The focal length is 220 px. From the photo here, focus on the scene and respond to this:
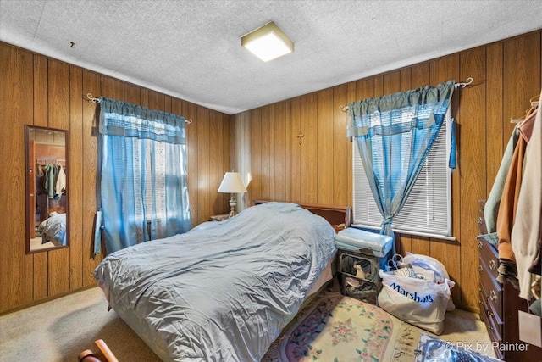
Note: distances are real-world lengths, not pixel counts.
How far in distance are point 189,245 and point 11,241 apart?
1696mm

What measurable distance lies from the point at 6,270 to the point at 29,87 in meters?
1.80

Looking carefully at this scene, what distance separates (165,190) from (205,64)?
181 cm

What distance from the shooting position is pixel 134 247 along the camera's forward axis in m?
2.12

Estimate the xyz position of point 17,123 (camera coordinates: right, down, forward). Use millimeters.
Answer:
(-2476, -562, 2172)

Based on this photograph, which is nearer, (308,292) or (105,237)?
(308,292)

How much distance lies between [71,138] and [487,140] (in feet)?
14.1

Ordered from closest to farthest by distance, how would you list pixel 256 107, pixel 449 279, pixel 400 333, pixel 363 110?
pixel 400 333 → pixel 449 279 → pixel 363 110 → pixel 256 107

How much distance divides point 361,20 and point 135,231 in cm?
333

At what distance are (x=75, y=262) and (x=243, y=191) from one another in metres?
2.22

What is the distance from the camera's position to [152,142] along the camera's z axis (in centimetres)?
306

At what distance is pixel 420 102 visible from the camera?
234cm

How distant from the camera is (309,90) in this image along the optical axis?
3117 mm

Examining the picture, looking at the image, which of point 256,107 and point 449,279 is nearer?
point 449,279

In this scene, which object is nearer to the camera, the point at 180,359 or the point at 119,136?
the point at 180,359

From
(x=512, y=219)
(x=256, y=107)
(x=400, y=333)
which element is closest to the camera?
(x=512, y=219)

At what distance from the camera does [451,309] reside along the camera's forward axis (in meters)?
2.15

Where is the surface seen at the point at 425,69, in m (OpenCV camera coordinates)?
(1.65, -1.18, 2.37)

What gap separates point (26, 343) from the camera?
1778 mm

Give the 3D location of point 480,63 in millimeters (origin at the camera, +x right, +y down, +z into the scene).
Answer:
(1989, -1117, 2111)

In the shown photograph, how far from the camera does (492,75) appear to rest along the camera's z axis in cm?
206

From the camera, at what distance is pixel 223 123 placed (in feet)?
13.6

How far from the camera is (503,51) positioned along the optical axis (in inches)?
79.5
